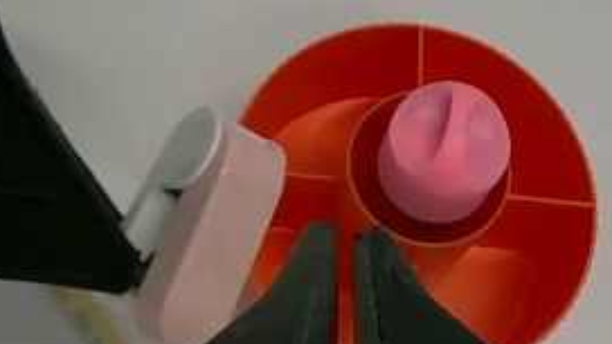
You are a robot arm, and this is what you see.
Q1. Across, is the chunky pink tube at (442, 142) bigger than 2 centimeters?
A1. yes

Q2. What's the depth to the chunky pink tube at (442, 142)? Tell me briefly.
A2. Roughly 28.9 centimeters from the viewpoint.

